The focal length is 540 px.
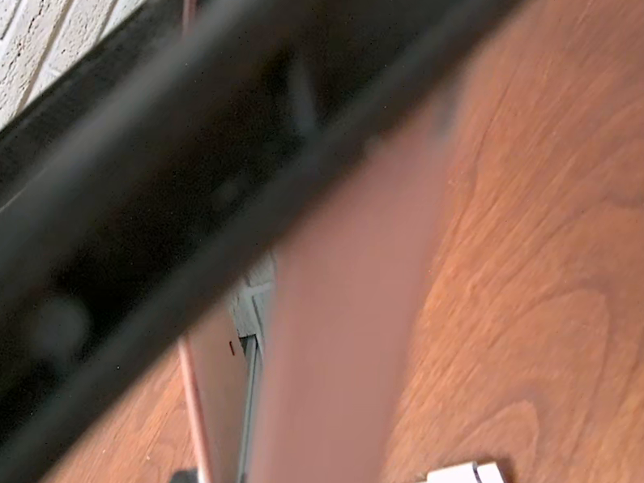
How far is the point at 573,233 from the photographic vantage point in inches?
7.50

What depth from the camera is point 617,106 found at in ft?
0.634

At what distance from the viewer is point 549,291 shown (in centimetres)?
19.0

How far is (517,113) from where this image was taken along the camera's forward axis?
0.710 ft

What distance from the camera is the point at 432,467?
7.77 inches

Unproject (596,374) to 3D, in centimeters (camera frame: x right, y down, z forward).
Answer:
(7.5, 3.4, 17.5)

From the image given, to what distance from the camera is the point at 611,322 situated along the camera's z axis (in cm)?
17.7

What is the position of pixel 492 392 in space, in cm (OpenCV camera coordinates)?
(5.2, 4.4, 19.2)

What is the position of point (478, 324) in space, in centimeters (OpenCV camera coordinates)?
(5.1, 2.5, 20.2)

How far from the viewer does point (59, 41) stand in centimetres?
53.5

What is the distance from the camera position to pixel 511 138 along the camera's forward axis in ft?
0.704

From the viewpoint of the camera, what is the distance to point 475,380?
7.73 inches
